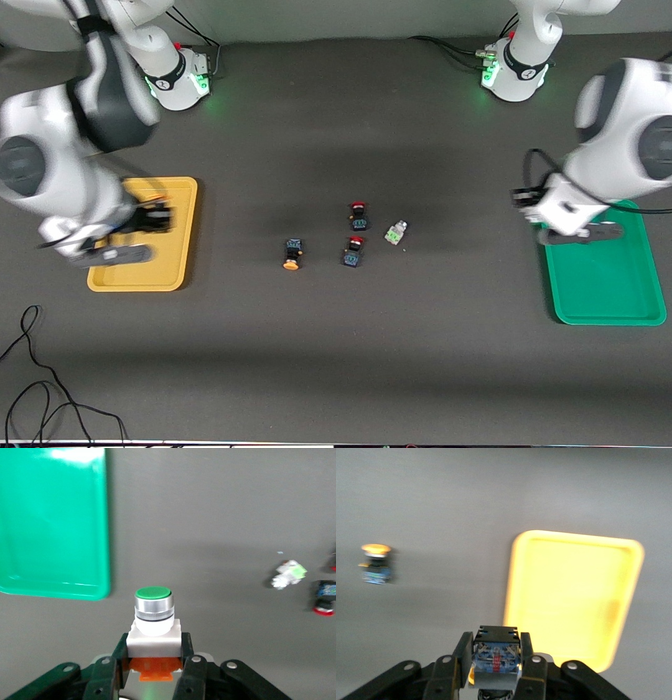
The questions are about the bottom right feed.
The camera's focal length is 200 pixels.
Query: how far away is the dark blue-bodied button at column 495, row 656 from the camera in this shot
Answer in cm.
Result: 14.8 cm.
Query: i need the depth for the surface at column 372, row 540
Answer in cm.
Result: 41.9 cm.
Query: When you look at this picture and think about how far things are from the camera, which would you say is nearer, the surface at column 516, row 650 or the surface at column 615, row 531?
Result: The surface at column 516, row 650.
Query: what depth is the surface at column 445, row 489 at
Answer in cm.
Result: 39.5 cm.
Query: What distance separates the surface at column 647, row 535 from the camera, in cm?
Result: 43.3 cm.
